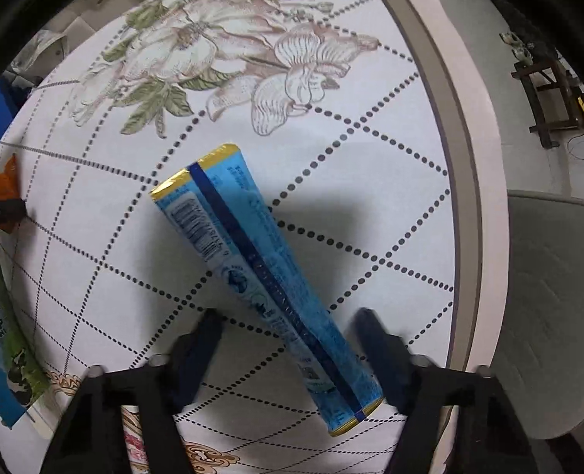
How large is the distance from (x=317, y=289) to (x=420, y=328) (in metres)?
0.070

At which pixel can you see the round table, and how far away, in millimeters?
(461, 174), 103 millimeters

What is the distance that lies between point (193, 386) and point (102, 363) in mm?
133

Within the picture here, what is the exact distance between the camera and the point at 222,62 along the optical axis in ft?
0.302

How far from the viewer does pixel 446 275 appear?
11.3cm

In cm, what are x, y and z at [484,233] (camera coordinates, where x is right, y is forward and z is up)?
(11.6, 10.9, 0.4)

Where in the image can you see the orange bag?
[3,182]

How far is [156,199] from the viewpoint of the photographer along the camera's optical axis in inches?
3.41

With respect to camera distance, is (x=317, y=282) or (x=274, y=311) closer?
(x=274, y=311)

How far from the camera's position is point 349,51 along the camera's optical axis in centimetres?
9.2

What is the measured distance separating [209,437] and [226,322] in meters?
0.128

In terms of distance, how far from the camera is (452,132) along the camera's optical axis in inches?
3.90

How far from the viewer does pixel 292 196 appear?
0.345ft

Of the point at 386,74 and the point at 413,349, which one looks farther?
the point at 413,349

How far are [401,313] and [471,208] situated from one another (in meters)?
0.073

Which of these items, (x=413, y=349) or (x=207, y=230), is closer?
(x=207, y=230)

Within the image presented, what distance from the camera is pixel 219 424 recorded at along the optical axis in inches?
5.19

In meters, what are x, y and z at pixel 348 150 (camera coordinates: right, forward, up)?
(0.026, 0.102, 0.039)

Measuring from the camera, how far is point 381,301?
0.115 m

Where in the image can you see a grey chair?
(553, 297)
